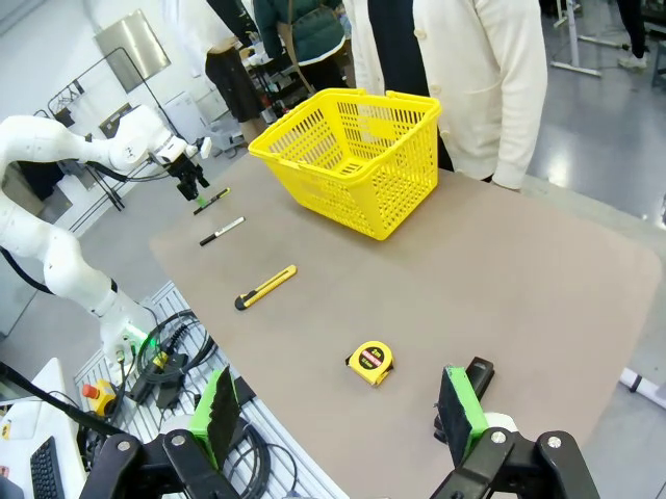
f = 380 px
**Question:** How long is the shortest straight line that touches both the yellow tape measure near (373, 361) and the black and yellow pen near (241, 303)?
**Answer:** 24.2 cm

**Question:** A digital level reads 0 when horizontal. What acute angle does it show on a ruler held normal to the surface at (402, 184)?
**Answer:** 8 degrees

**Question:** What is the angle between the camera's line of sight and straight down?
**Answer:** 47 degrees

